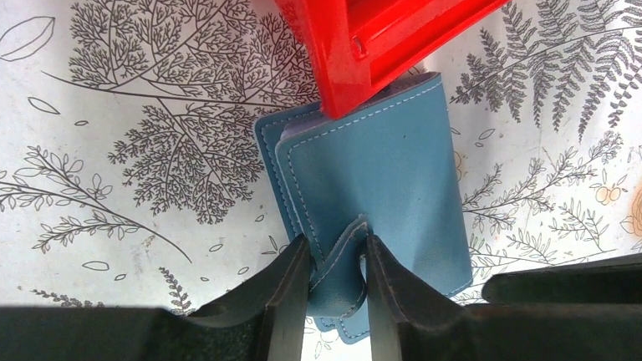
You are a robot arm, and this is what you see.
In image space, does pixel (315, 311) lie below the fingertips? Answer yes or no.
Yes
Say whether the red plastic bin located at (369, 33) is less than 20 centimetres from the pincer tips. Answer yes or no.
Yes
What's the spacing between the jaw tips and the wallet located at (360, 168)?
About 0.035 metres
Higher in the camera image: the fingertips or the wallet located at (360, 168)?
The wallet located at (360, 168)
